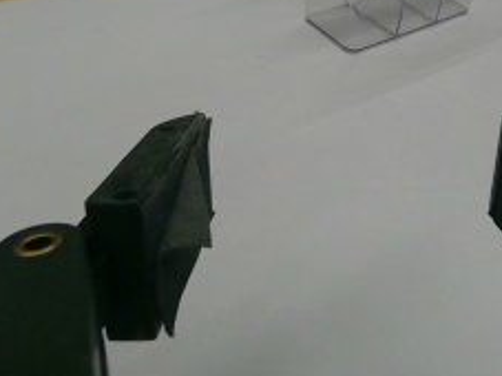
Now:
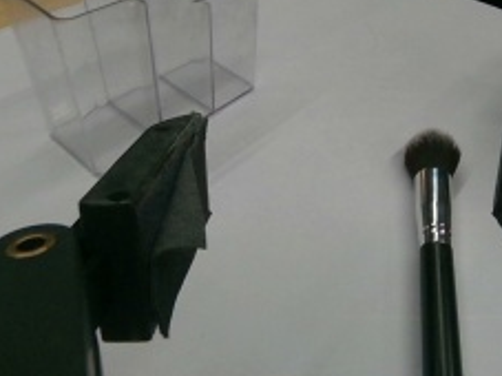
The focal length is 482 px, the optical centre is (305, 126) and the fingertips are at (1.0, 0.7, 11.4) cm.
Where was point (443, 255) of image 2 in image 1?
out of view
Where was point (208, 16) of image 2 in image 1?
out of view
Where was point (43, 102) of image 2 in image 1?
out of view
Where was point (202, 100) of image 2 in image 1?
[426, 13]
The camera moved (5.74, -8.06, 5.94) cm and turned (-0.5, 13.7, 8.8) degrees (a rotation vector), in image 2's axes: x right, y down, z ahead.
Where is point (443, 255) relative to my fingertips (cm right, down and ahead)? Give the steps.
Same point in image 1: out of view, so can't triangulate
Estimated depth ~ 23.5 cm
Right of the camera = (x - centre x) * depth / focal length = (443 - 305) * 23.5 / 482 = 6.7 cm
Down from the camera = (y - centre y) * depth / focal length = (255 - 126) * 23.5 / 482 = 6.3 cm
Offset = (right, down, depth) - fingertips = (6.7, 6.3, 23.5) - (1.0, 0.7, 11.4) = (5.7, 5.6, 12.1) cm
Would closing now pinch that exact spot? no
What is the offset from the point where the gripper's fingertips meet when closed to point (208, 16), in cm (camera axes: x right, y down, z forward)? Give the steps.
Same point in image 1: out of view, so can't triangulate
Estimated depth ~ 27.0 cm
Right of the camera = (x - centre x) * depth / focal length = (208 - 305) * 27.0 / 482 = -5.4 cm
Down from the camera = (y - centre y) * depth / focal length = (16 - 126) * 27.0 / 482 = -6.2 cm
Offset = (right, down, depth) - fingertips = (-5.4, -6.2, 27.0) - (1.0, 0.7, 11.4) = (-6.4, -6.9, 15.6) cm
Would closing now pinch that exact spot? no
